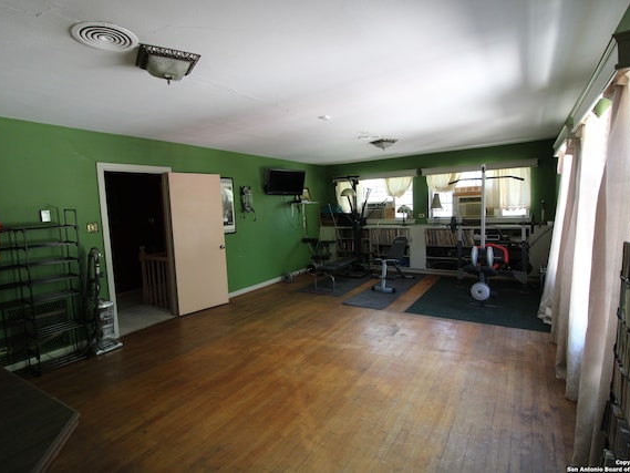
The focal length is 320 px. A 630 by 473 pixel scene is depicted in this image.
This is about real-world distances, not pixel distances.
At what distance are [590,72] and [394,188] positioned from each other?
4.75 metres

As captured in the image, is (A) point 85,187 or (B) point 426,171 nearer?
(A) point 85,187

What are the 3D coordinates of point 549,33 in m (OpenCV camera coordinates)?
(1.43, -1.24, 2.00)

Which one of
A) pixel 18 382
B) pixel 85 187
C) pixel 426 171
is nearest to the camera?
pixel 18 382

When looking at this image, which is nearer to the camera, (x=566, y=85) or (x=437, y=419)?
(x=437, y=419)

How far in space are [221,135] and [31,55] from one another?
2463 millimetres

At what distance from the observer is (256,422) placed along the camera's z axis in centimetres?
229

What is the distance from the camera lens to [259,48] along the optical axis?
2.00 metres

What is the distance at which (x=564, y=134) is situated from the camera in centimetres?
385

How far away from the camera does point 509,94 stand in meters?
3.17

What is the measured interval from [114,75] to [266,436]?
2.73 m

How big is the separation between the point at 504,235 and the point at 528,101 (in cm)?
320

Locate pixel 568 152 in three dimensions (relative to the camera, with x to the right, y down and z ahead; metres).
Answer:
(2.55, -0.85, 3.30)

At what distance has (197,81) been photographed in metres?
2.46

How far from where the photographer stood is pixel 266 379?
113 inches

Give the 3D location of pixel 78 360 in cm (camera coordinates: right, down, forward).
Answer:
(-251, 131, 335)

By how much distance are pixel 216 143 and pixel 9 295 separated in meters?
3.05

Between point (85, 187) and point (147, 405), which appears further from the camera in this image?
point (85, 187)

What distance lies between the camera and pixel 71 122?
3.37m

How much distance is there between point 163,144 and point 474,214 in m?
5.80

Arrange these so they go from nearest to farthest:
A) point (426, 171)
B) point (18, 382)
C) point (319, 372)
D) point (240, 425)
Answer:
point (18, 382) < point (240, 425) < point (319, 372) < point (426, 171)

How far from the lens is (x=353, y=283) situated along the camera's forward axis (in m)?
6.29

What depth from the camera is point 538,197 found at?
19.9ft
